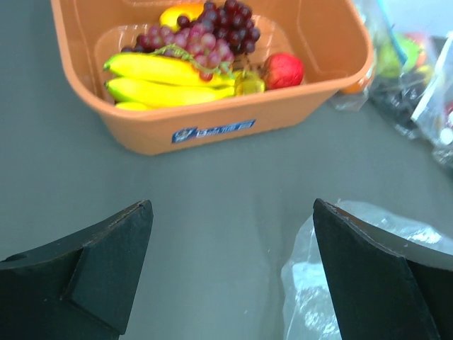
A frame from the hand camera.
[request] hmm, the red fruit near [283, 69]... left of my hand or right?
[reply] Right, as far as I can tell.
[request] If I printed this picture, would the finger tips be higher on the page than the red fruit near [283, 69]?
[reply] No.
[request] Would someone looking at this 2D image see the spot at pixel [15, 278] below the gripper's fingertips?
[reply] Yes.
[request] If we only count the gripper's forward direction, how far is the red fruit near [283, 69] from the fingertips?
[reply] Roughly 12.8 in ahead of the tips.
